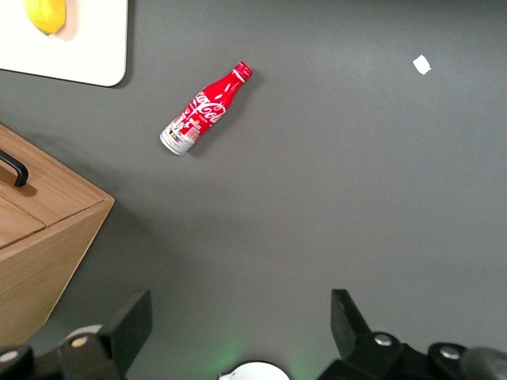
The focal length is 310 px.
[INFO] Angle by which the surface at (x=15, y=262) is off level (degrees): 87
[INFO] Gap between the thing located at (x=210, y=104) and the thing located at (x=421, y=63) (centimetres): 26.6
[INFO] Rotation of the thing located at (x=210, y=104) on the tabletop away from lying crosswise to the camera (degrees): 43
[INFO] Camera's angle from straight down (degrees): 15
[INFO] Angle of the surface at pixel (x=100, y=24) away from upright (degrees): 89
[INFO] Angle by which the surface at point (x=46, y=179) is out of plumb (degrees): 0
